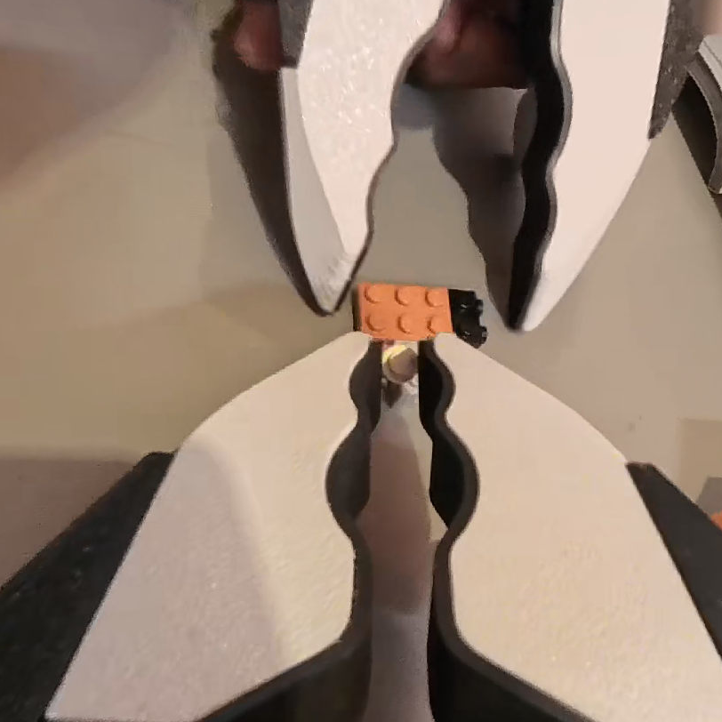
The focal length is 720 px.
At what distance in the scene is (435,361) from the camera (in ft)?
0.384

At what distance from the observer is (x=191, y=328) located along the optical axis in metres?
0.175

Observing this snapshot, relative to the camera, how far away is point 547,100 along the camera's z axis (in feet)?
0.568

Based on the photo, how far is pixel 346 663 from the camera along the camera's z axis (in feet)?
0.230

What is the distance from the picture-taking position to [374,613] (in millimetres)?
156

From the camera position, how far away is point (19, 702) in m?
0.066

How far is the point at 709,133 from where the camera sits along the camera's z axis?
0.254 meters

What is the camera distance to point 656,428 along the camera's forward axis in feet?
0.637

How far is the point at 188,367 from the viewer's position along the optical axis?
0.561 ft
